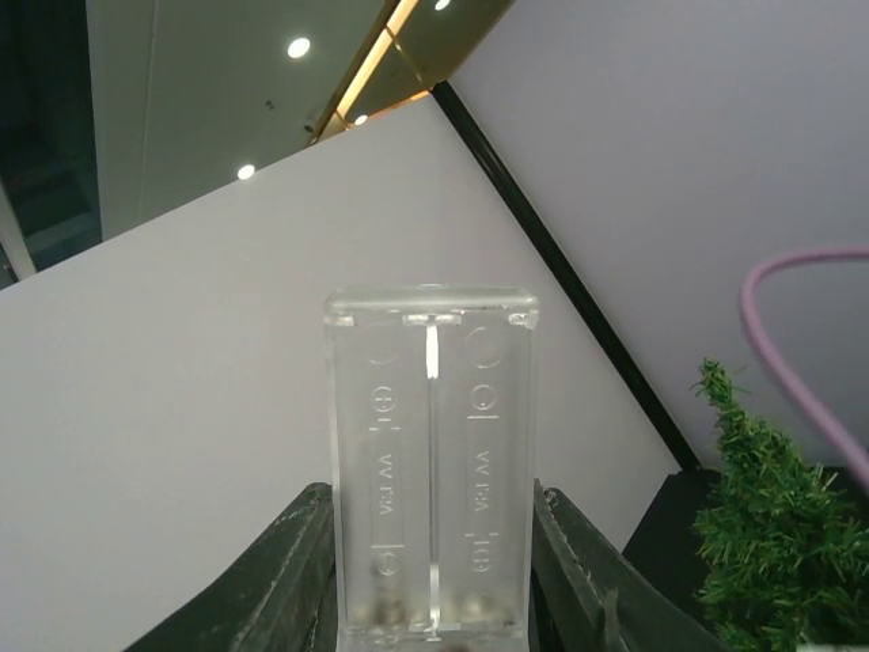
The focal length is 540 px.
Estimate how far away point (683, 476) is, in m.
1.10
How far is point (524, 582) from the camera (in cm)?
8.6
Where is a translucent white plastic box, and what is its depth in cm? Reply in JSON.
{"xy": [432, 372], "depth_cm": 8.1}
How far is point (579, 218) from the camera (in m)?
1.01
